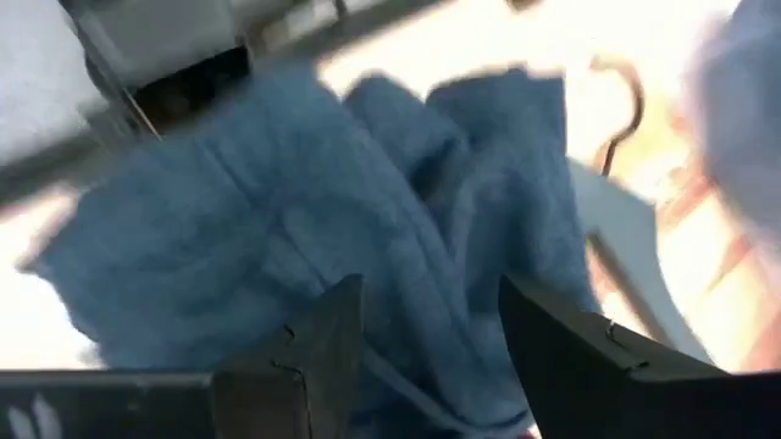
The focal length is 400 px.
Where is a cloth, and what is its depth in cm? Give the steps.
Location: (313, 189)
Edge pixels: (51, 243), (584, 258)
Size in pixels = √((584 - 51)² + (258 - 243)²) = 533 px
Actual size ≈ 15.5 cm
Depth = focal length × actual size / size in pixels = 400 × 15.5 / 533 = 11.6 cm
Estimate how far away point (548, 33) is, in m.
0.230
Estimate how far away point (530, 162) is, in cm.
12.8
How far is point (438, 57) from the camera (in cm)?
20.4
